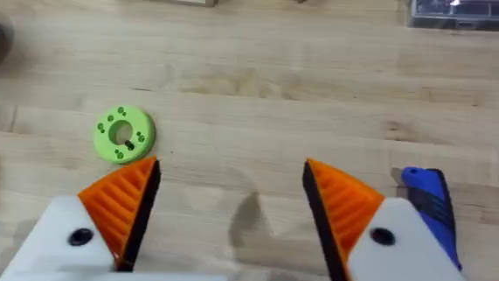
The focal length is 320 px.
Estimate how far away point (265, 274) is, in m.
0.401
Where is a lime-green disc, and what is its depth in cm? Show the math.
Pixel: (121, 153)
Opposite edges: (93, 134), (155, 134)
Span in pixels = 155 - 93 = 62 px
Real span ~ 9.1 cm
Depth = focal length * real span / span in pixels = 320 * 9.1 / 62 = 47.0 cm
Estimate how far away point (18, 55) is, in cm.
55.1
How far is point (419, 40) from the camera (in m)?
0.437
